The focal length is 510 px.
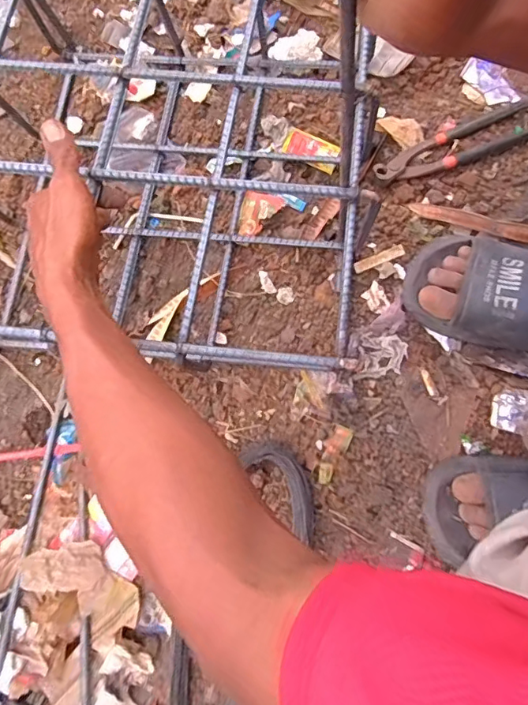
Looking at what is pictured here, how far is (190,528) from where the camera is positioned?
0.267 meters

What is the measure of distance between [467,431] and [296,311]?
0.229 meters

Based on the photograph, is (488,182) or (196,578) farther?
(488,182)

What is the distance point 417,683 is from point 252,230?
478mm

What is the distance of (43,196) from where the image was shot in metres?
0.380

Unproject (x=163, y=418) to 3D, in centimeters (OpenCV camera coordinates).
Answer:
(-5.5, 3.2, 30.3)

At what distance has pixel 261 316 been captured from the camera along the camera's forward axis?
593mm

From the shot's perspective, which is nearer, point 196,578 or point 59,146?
point 196,578

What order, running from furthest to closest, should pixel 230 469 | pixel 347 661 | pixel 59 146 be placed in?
pixel 59 146 → pixel 230 469 → pixel 347 661

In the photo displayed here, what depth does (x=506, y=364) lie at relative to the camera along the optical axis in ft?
1.875

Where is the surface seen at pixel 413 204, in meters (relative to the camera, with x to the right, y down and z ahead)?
(0.182, -0.183, 0.587)

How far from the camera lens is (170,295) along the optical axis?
59.2cm

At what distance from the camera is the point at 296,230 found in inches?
23.18

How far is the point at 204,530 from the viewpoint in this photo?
26.7cm

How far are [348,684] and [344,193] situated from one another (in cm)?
33.3

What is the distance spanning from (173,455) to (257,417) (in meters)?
0.312

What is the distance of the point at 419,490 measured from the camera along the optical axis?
0.584 m

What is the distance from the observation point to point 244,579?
0.253 m

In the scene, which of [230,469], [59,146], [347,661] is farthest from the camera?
[59,146]

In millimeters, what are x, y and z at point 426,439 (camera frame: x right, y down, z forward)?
(180, 85, 585)

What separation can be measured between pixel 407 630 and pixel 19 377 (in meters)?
0.520

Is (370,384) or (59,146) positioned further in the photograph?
(370,384)

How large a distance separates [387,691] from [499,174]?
56.8cm
